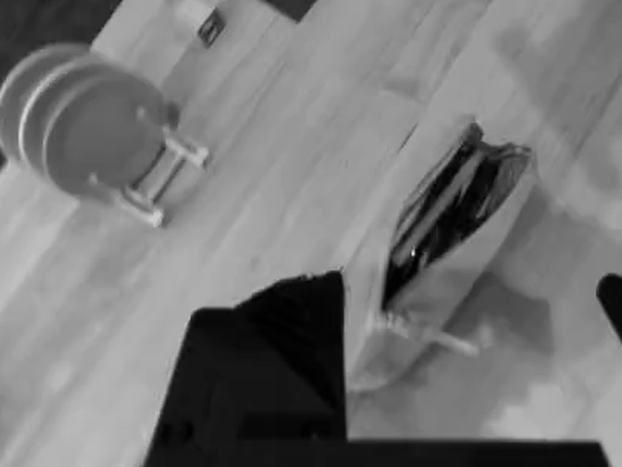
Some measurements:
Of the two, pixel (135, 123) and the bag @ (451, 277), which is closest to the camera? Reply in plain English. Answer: When pixel (135, 123) and the bag @ (451, 277) are compared by distance to the camera, the closer is the bag @ (451, 277).
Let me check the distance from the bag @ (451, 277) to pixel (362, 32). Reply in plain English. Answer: The Euclidean distance from the bag @ (451, 277) to pixel (362, 32) measures 256 millimeters.
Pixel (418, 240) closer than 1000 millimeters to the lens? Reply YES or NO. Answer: YES
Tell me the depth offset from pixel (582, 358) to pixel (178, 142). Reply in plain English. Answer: The distance from the camera to pixel (178, 142) exceeds that to pixel (582, 358) by 67 millimeters.
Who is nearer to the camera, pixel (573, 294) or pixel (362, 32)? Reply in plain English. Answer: Out of pixel (573, 294) and pixel (362, 32), closest to the camera is pixel (573, 294).
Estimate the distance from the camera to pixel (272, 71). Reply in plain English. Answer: From the look of it, pixel (272, 71) is 529 millimeters from the camera.
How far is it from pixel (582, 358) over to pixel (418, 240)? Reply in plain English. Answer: The estimated distance from pixel (418, 240) to pixel (582, 358) is 167 millimeters.
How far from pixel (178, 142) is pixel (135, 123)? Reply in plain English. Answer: Pixel (135, 123) and pixel (178, 142) sit about 41 millimeters from each other.
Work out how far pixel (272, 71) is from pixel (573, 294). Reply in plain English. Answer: In the real scene, pixel (272, 71) and pixel (573, 294) are separated by 333 millimeters, point to point.
